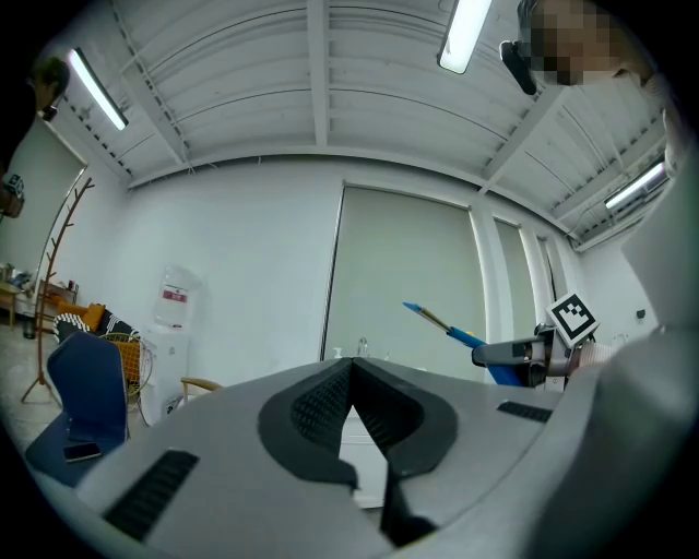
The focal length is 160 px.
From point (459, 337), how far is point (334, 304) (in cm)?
110.2

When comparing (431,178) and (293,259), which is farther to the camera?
(431,178)

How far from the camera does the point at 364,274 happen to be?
134.7cm

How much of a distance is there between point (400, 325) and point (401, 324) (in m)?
0.013

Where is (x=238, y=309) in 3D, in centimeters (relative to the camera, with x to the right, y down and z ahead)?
(-82.4, 21.9, 107.8)

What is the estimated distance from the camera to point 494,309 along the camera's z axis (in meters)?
1.231

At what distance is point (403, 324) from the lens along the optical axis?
1.251m

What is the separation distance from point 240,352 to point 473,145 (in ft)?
9.098

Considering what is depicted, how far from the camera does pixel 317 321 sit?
3.571 feet

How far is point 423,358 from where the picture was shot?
3.883ft

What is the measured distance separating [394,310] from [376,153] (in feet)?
4.766

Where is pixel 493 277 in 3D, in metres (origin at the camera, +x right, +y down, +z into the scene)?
(1.373, -0.021, 1.295)

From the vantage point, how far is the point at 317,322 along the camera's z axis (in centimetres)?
108.7

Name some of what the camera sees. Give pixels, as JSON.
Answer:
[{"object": "squeegee", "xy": [437, 320]}]

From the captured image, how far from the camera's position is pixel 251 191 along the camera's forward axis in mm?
1371

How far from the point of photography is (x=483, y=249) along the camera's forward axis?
1.437m

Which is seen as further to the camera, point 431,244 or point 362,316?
point 431,244

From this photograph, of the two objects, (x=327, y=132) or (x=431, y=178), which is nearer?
(x=327, y=132)
